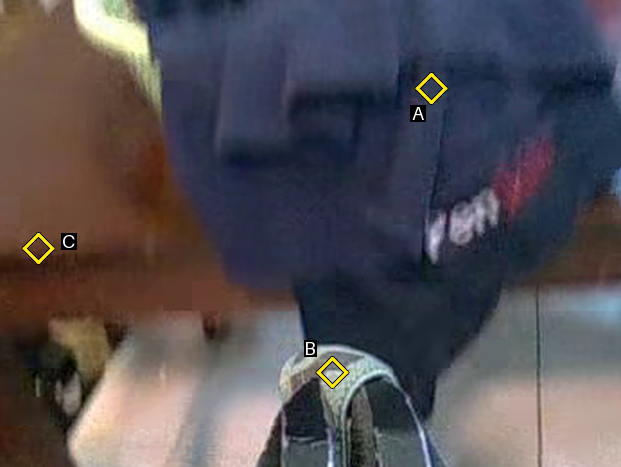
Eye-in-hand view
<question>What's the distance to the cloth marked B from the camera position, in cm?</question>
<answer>around 10.4 cm</answer>
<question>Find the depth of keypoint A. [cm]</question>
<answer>around 33.0 cm</answer>
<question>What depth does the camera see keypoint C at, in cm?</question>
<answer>around 41.6 cm</answer>
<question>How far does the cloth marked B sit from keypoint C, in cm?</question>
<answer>around 35.1 cm</answer>
